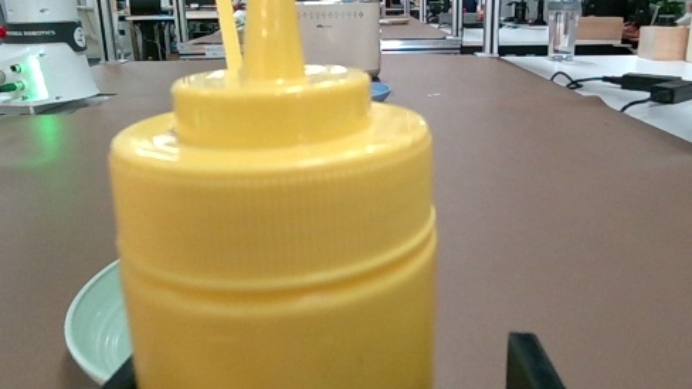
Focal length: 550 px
the mint-green plate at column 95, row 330 side relative to gripper (left/right): left
the yellow squeeze bottle at column 275, row 213 distance to camera (cm): 8.3
the yellow squeeze bottle at column 275, row 213 left-right offset relative to the gripper (cm; count right as positive): -0.7
the mint-green plate depth estimate (cm): 29.7
